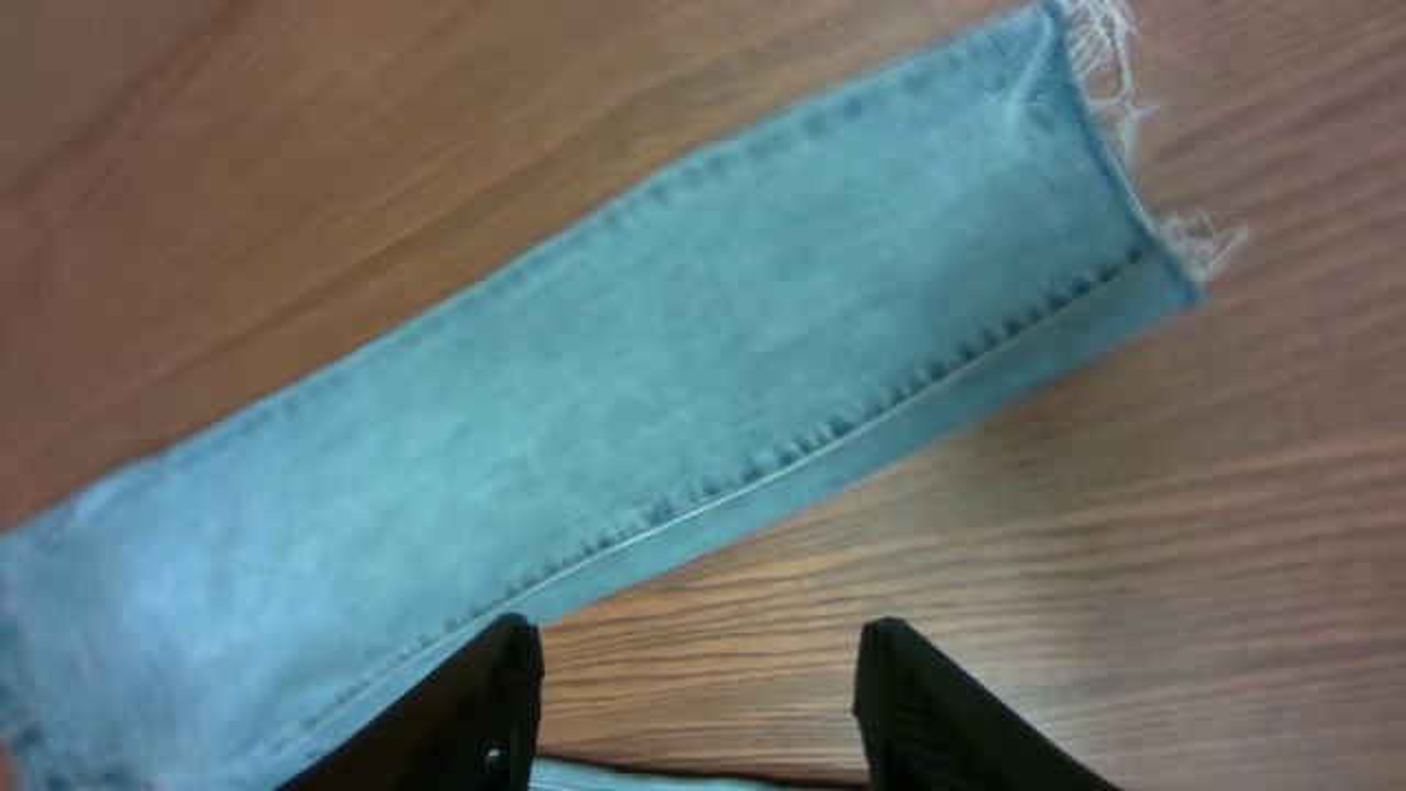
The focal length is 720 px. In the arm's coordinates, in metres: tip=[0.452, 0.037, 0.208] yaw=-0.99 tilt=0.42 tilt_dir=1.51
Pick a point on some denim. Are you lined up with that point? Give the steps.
Denim: at (890, 253)
Going straight down, the gripper lands at: (878, 388)
Offset right in the picture ≈ 0.003 m
Offset up in the picture ≈ 0.055 m
Picture right, in the arm's axes = (cos(yaw), sin(yaw)) = (cos(-0.99), sin(-0.99)) = (0.549, -0.836)
Picture up, in the arm's axes = (-sin(yaw), cos(yaw)) = (0.836, 0.549)
Move = offset right · picture right + offset up · picture up = 0.003 · (0.549, -0.836) + 0.055 · (0.836, 0.549) = (0.048, 0.028) m
Goal = tip + move = (0.452, 0.037) + (0.048, 0.028) = (0.500, 0.065) m
Distance to move = √(0.048² + 0.028²) = 0.056 m
Lined up (within 0.02 m)? 0.056 ≥ 0.02, so no
